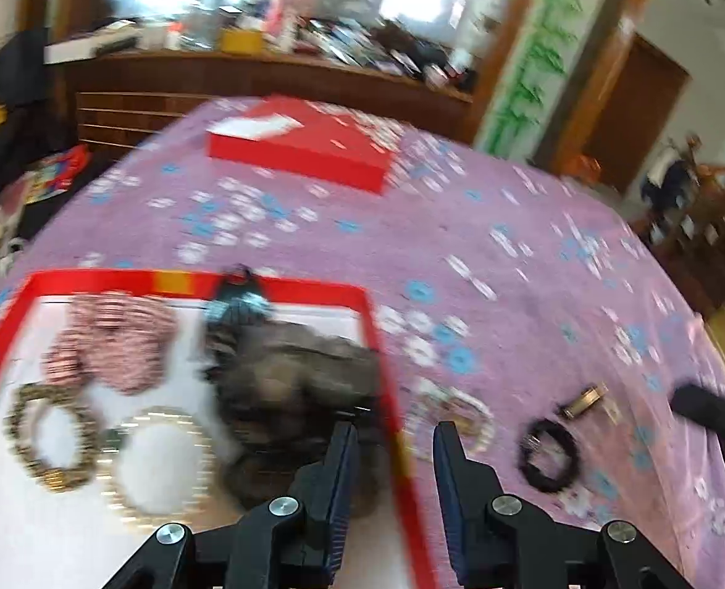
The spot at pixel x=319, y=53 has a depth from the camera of 77.8 centimetres.
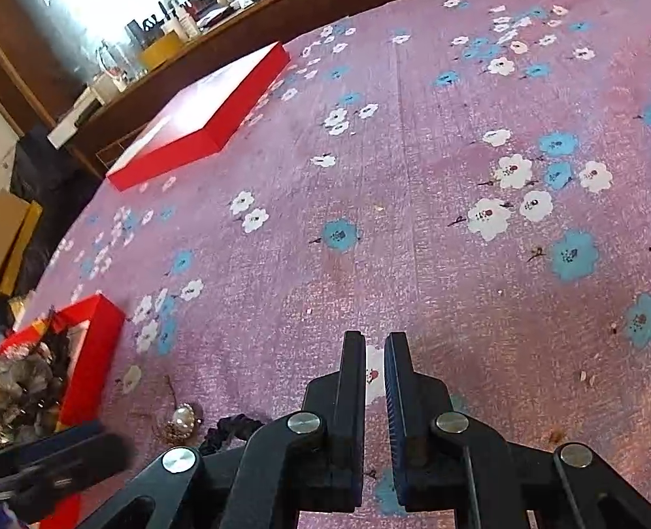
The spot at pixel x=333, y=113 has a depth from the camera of 35.2 centimetres.
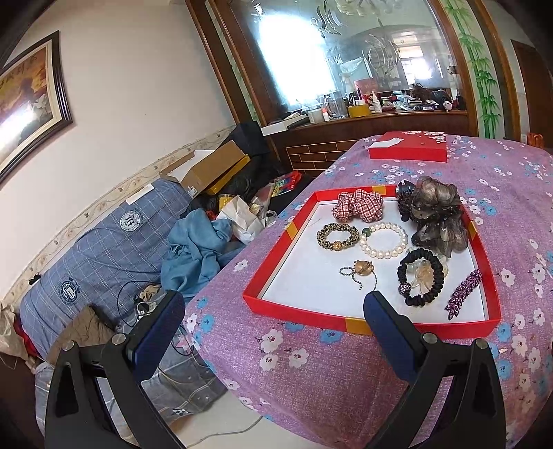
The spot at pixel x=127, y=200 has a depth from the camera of 106.6 centimetres.
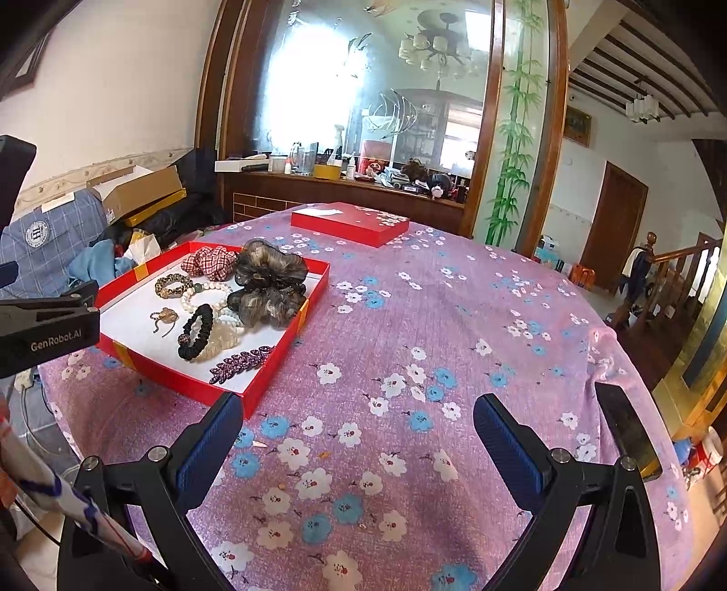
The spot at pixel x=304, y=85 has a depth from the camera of 102.8 centimetres.
